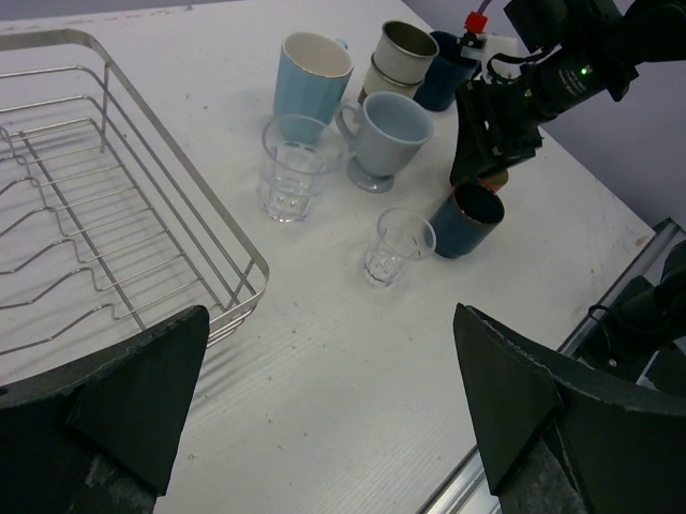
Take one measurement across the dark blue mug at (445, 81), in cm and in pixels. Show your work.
Physical size ~ 11.5 cm
Edges: (437, 111), (457, 37)
Size in pixels = sqrt((457 - 437)**2 + (111 - 37)**2) = 77 px
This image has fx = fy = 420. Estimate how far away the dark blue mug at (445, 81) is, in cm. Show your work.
Depth = focal length * physical size / size in pixels = 420 * 11.5 / 77 = 62.7 cm
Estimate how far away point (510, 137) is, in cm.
45.3
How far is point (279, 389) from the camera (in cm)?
36.6
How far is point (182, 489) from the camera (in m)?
0.31
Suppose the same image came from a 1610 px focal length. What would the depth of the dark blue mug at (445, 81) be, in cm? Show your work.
Depth = focal length * physical size / size in pixels = 1610 * 11.5 / 77 = 240.5 cm
